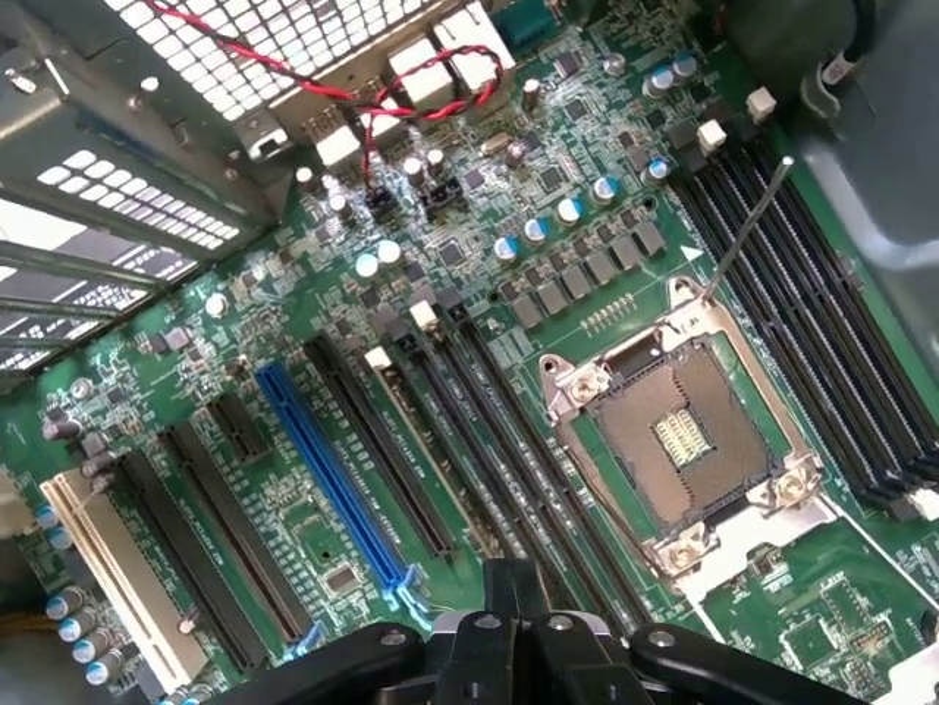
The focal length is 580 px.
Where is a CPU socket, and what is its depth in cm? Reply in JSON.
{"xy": [682, 448], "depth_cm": 21.4}
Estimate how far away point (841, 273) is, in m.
0.208
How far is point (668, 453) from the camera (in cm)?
21.4
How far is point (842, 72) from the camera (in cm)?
18.0
